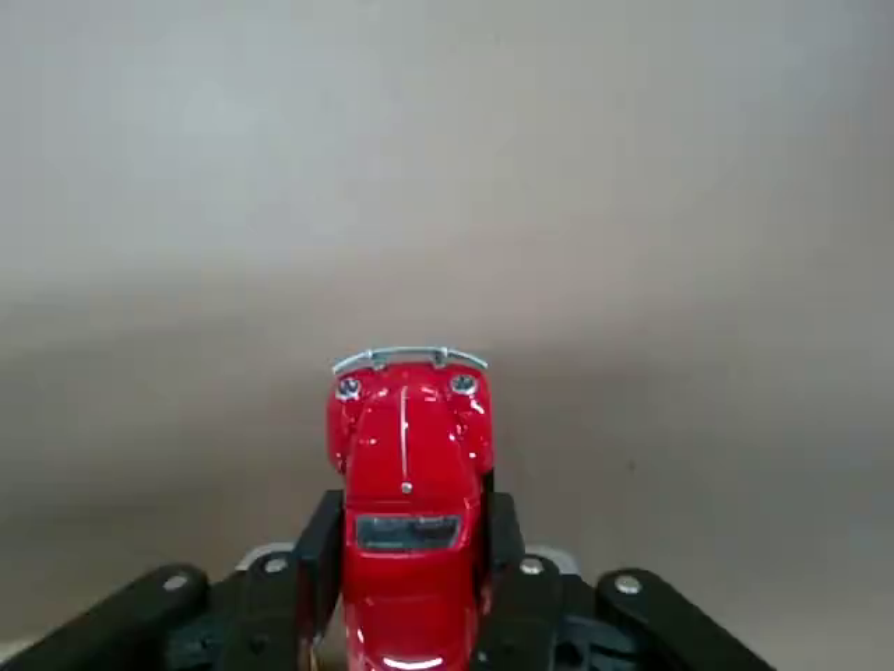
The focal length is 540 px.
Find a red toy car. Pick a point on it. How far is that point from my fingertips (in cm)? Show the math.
Where the fingertips would meet: at (420, 519), depth ≈ 15.6 cm
Red toy car: at (411, 432), depth ≈ 13.2 cm
Forward = object depth - fingertip depth = 13.2 - 15.6 = -2.4 cm
Right of the fingertips ≈ -0.1 cm
Down from the fingertips ≈ -2.9 cm
Straight-line distance = √(forward² + right² + down²) = √((-2.4)² + (-0.1)² + (-2.9)²) = 3.8 cm
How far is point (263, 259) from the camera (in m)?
0.362
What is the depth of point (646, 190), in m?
0.356
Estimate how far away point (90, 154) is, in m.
0.346
